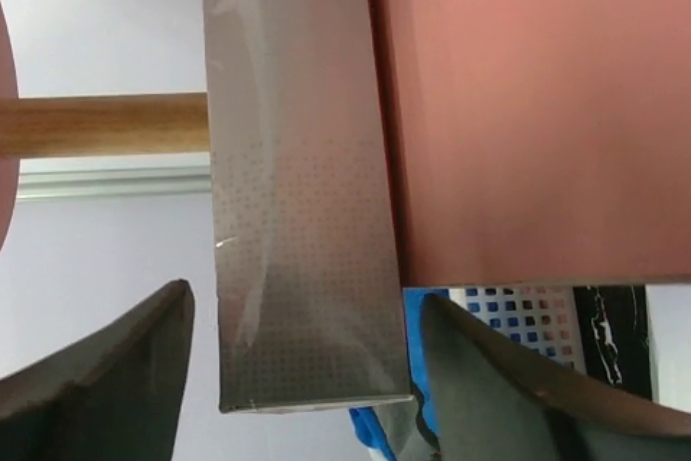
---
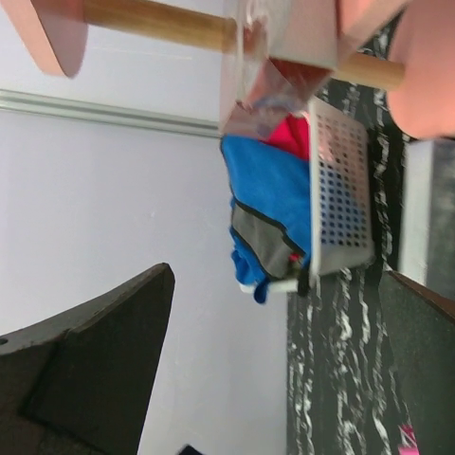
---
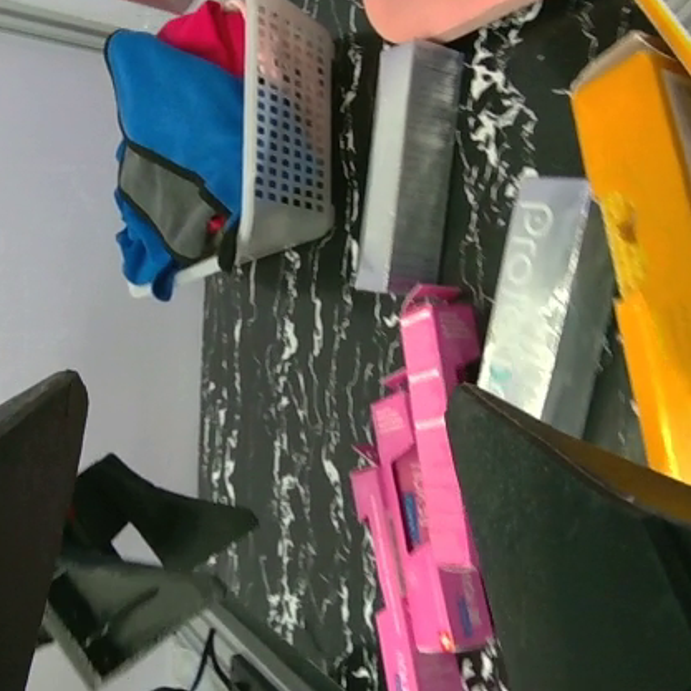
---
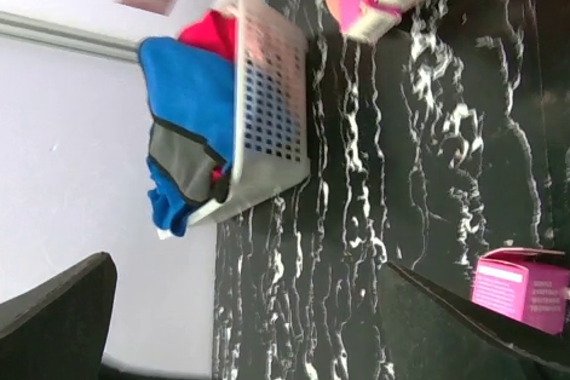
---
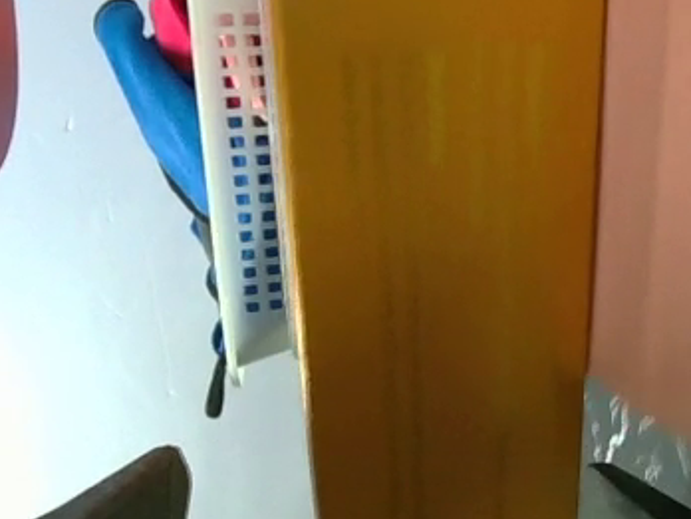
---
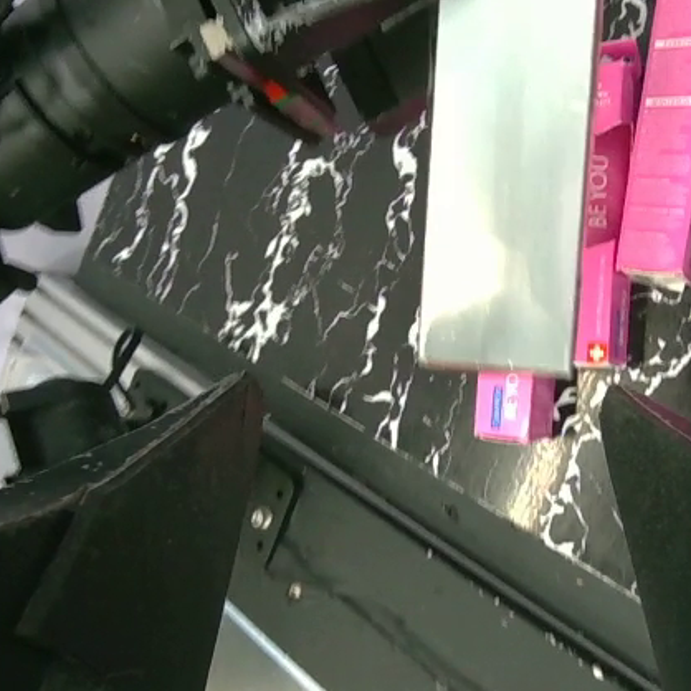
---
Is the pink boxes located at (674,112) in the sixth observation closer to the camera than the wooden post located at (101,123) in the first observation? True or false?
false
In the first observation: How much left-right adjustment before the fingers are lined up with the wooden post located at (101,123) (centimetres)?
left 9.6 cm
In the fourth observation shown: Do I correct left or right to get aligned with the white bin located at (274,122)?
right
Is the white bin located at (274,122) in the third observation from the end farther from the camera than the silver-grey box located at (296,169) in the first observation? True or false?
true
